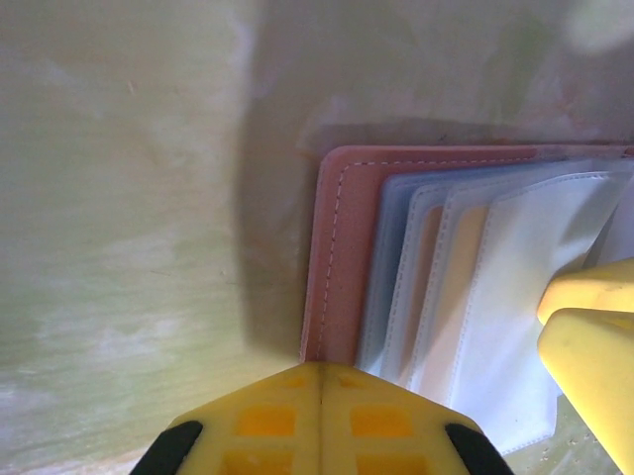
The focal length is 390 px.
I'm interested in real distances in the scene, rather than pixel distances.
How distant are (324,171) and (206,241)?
0.084ft

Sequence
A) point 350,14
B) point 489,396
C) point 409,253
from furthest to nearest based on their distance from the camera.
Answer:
point 489,396, point 409,253, point 350,14

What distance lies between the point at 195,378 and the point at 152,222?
0.118ft

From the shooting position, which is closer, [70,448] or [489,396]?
[70,448]

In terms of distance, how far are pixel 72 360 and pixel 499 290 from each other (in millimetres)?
101

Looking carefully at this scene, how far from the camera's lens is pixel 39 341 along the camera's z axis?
63 millimetres

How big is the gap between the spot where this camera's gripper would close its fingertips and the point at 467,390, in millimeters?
55

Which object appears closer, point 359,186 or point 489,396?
point 359,186

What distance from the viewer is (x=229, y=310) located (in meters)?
0.08

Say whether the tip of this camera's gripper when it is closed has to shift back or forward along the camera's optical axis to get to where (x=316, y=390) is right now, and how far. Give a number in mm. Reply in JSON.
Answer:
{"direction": "back", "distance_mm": 20}

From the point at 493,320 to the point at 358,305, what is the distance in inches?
1.88

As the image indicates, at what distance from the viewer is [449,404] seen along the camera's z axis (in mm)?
119

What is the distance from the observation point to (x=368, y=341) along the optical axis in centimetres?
9.4

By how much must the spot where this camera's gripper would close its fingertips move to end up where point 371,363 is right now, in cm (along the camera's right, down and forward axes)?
(1.3, 0.2, 0.1)

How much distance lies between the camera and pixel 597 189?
11.1 centimetres

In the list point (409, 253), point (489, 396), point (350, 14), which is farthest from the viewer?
point (489, 396)

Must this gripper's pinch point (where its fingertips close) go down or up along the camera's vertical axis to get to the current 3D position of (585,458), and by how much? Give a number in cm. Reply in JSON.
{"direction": "down", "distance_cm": 11.2}

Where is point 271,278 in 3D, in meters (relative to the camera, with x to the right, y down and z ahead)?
(-0.009, 0.008, 0.080)

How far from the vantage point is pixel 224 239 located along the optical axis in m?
0.07

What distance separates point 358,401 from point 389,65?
0.06 metres

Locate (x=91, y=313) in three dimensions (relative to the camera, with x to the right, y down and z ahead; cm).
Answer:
(-3.8, 1.3, 6.5)

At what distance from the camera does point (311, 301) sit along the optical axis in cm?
8.5

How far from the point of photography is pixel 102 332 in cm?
6.7

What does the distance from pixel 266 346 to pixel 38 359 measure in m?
0.04

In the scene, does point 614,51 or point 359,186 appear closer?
point 359,186

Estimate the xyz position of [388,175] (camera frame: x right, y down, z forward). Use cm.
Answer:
(1.5, -1.3, 8.0)

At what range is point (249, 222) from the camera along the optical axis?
2.85 inches
